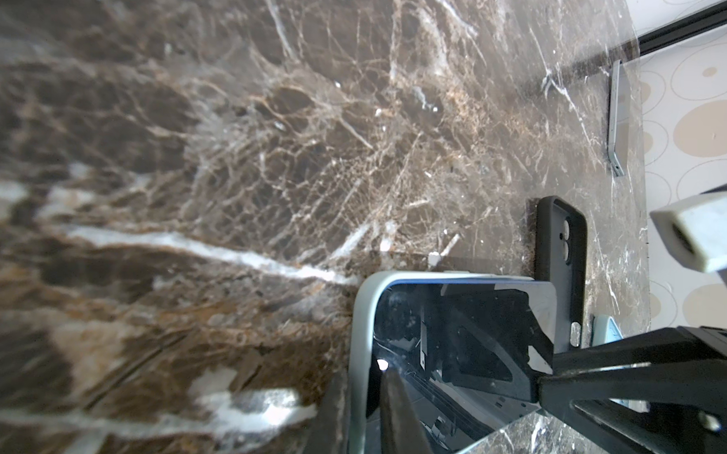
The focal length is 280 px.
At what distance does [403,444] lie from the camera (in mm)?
63

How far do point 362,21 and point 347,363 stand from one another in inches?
4.93

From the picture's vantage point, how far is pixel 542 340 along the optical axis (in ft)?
0.54

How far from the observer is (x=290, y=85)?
0.09 meters

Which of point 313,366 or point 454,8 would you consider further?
point 454,8

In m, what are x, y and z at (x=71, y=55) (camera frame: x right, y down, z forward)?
(-0.064, -0.035, 0.061)

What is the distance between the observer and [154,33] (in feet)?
0.23

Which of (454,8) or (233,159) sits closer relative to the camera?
(233,159)

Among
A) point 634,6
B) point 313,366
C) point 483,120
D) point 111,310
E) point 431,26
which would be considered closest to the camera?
point 111,310

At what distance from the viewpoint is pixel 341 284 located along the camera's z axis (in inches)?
3.97

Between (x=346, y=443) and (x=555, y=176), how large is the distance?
0.26 metres

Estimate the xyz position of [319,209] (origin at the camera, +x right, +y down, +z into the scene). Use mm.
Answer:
(-15, -6, 97)

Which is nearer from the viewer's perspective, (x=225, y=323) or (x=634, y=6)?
(x=225, y=323)

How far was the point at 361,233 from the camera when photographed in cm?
10.8

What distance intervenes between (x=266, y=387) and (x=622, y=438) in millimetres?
183

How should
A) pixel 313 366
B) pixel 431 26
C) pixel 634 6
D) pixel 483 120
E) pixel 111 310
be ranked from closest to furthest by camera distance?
pixel 111 310, pixel 313 366, pixel 431 26, pixel 483 120, pixel 634 6

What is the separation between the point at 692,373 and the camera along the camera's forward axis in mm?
125

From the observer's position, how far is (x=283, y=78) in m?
0.09

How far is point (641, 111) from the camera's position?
567mm

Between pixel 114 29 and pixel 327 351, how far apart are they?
10.0cm

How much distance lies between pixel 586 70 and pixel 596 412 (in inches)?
13.28

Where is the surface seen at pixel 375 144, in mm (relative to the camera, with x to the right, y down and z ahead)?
(5, -32, 114)

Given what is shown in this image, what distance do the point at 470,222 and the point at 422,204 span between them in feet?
0.14
